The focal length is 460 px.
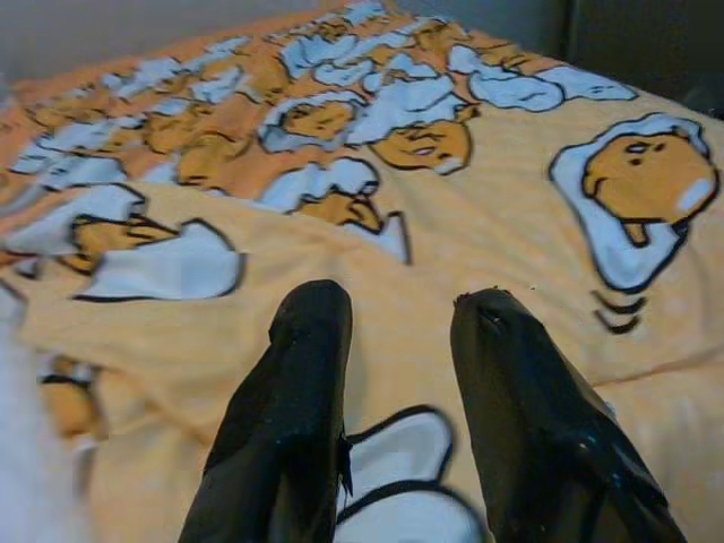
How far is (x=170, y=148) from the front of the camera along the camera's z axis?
0.663 meters

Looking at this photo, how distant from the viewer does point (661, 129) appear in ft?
1.554

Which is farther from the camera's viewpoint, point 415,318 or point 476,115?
point 476,115

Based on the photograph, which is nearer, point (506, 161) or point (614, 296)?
point (614, 296)

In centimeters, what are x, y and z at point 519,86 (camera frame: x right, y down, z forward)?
(20.5, -25.0, 61.2)

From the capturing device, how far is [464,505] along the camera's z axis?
23.4cm

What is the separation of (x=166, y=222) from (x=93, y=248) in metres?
0.064

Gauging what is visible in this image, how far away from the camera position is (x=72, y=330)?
0.332 meters

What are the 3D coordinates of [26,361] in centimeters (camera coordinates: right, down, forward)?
(-28.8, 7.3, 39.5)

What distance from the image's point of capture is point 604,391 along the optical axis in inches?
11.51

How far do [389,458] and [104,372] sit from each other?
18.9 cm

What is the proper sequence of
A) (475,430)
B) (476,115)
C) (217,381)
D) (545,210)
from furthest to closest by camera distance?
(476,115)
(545,210)
(217,381)
(475,430)

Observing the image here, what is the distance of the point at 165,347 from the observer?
0.310 meters

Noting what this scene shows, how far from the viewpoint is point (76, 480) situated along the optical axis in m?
0.269

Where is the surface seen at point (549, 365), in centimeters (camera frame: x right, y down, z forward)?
(2.8, 1.4, 7.0)

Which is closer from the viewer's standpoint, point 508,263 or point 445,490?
point 445,490

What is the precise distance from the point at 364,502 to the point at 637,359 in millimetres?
202

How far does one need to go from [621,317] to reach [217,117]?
623 mm

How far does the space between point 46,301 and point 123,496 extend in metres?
0.196

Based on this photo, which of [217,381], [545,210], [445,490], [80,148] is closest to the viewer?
[445,490]

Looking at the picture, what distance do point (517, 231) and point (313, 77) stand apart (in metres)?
0.542

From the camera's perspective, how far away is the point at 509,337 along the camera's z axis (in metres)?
0.077

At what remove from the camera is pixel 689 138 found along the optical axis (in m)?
0.455
